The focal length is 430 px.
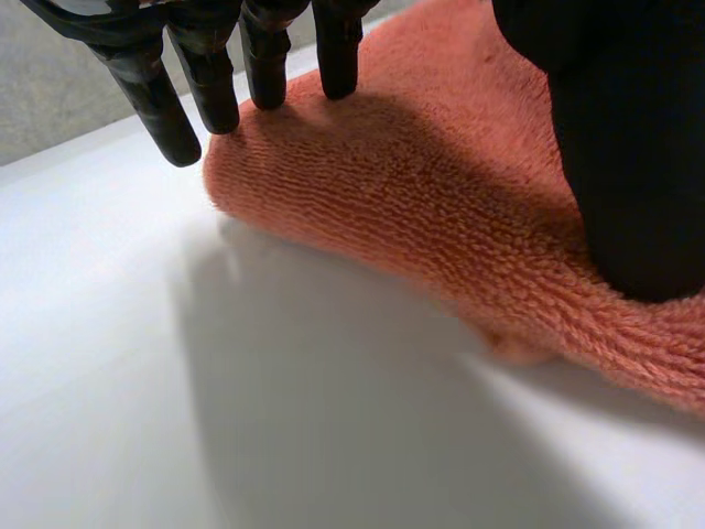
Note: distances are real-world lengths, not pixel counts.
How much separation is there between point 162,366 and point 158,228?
15.7 cm

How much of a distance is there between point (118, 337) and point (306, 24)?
0.532 m

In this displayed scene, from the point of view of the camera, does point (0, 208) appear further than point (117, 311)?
Yes

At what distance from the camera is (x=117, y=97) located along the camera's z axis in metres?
0.570

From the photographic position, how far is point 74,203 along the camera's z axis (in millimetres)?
441

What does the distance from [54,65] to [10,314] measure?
0.363 metres

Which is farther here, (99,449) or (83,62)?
(83,62)

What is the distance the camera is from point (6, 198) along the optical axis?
18.58 inches

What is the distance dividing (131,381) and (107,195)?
9.93 inches

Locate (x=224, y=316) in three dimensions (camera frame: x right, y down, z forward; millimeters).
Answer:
(-87, 33, 291)

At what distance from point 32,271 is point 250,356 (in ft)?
0.801

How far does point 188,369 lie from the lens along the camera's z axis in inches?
10.44

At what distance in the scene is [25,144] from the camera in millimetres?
553

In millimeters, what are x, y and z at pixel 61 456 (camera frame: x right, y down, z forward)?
(-162, 105, 238)

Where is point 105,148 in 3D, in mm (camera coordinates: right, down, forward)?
(-302, -146, 522)

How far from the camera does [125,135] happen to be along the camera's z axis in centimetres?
53.7

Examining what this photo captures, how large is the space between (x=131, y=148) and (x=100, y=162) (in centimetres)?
3.8

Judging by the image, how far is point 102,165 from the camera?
48.9cm

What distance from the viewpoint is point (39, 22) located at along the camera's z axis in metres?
0.508

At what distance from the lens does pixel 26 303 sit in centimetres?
33.8
